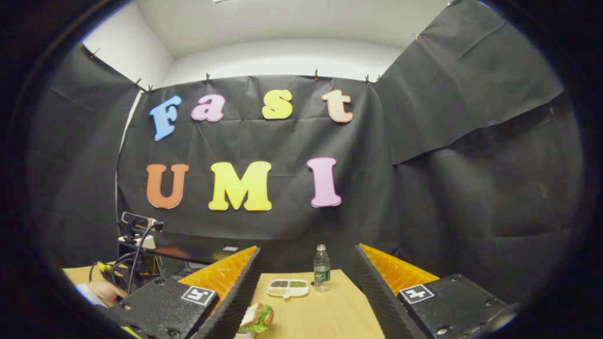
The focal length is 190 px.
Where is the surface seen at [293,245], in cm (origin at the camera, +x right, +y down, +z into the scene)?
(-4.1, 46.4, 93.2)

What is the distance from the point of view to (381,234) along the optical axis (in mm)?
963

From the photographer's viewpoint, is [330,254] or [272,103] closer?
[330,254]

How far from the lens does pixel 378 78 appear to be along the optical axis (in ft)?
4.036

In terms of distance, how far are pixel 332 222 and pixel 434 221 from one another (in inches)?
21.75

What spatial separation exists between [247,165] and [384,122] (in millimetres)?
960

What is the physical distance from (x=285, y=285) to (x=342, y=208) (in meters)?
0.565

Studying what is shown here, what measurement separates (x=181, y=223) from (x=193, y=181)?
11.52 inches

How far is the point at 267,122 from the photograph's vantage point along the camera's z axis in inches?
44.48

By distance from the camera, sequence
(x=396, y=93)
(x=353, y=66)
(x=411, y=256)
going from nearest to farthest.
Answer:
(x=411, y=256) → (x=396, y=93) → (x=353, y=66)

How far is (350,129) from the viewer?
1139 millimetres

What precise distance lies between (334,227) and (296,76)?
1.183 meters

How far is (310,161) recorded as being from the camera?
1.074 m

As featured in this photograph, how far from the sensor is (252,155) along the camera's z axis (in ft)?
3.541

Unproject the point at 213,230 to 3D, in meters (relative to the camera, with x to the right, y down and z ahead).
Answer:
(-0.496, 0.386, 0.911)

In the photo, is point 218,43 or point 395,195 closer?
point 395,195

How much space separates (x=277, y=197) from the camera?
1015 mm

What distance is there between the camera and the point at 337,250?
3.079 ft

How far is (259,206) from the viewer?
3.250 ft

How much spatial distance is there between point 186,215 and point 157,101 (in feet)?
3.288

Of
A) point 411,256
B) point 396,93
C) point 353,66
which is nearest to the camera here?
point 411,256

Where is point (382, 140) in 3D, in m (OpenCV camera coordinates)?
(0.533, -0.217, 1.131)

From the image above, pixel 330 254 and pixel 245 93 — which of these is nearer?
pixel 330 254
